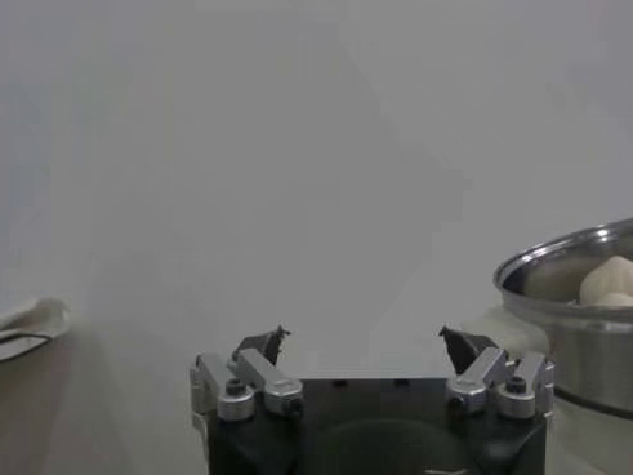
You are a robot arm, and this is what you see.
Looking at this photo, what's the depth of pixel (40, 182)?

69.5 centimetres.

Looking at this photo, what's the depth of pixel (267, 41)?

64.7 centimetres.

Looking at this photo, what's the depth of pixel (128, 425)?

73.7 centimetres.

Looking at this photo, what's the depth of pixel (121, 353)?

72.0 centimetres.

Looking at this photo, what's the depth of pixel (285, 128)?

65.9 centimetres.

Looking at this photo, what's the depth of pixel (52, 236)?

70.3 centimetres.

